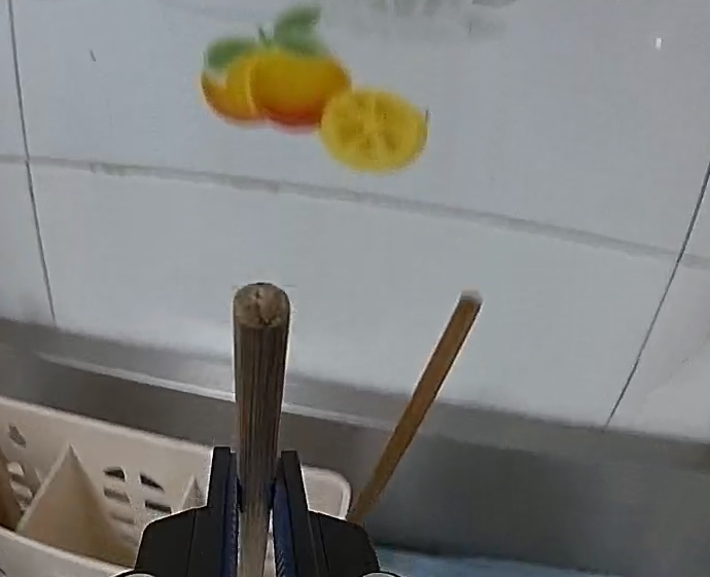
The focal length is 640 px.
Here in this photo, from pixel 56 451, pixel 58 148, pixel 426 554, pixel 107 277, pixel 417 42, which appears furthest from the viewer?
pixel 426 554

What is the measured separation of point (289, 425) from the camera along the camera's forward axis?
33.0cm

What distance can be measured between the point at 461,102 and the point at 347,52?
52 millimetres

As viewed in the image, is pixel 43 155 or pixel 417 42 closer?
pixel 417 42

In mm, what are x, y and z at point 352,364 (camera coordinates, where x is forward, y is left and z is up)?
(339, 1, -41)

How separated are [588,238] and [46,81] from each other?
26.8 cm

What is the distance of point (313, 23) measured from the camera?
24.6 centimetres

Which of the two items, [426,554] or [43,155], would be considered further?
[426,554]

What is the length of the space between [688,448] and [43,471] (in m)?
0.354

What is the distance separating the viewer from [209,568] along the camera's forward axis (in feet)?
0.264

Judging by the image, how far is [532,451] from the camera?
0.321m

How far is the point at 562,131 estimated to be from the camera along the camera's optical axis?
25.7cm

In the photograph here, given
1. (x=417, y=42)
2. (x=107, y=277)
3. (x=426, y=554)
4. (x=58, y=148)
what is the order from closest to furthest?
(x=417, y=42), (x=58, y=148), (x=107, y=277), (x=426, y=554)

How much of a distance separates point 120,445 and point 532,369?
0.209 m

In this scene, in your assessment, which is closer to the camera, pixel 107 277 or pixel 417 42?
pixel 417 42

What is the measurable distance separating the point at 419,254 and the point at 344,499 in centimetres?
11.9

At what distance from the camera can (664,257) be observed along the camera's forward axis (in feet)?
0.918

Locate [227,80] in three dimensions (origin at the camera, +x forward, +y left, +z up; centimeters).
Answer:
(26.4, 5.3, 9.2)

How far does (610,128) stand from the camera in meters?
0.252

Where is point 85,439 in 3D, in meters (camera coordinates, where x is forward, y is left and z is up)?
(0.261, 0.120, -0.069)

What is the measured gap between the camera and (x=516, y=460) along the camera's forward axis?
1.066ft

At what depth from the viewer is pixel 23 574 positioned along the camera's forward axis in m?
0.227

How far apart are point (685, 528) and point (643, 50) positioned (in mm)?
280
